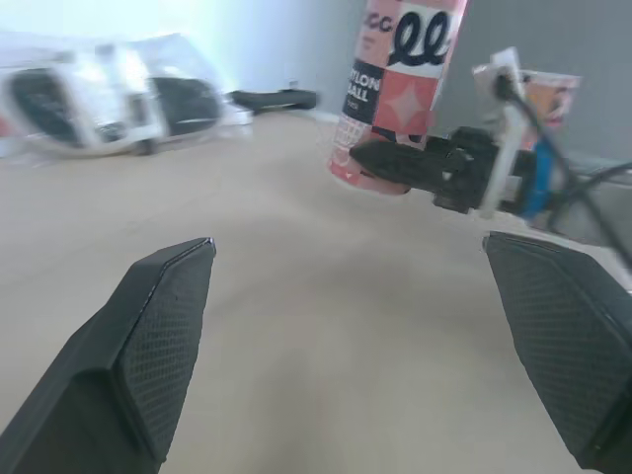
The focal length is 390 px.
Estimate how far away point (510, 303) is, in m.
0.09
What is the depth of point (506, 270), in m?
0.09
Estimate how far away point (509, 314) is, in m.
0.09
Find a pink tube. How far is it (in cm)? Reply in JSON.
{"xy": [407, 41], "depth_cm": 28.1}
